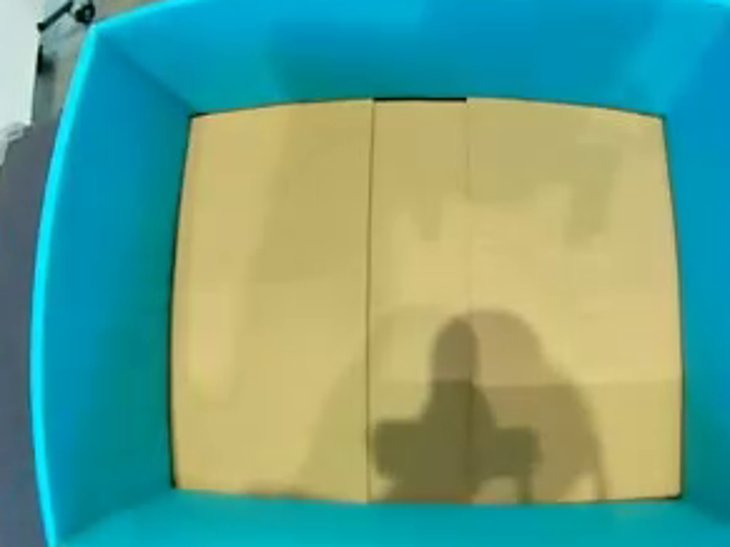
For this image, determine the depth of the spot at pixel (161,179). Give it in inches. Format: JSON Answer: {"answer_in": 14}
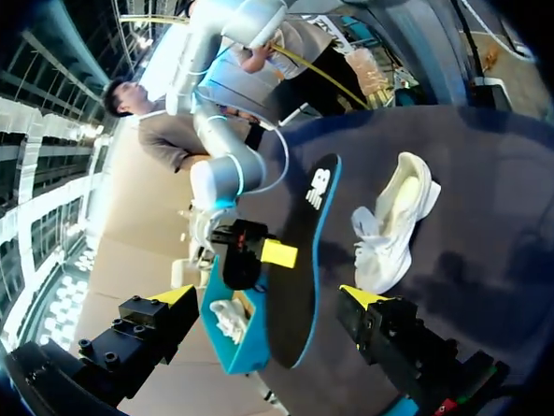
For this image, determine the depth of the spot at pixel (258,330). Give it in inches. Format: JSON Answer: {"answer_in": 18}
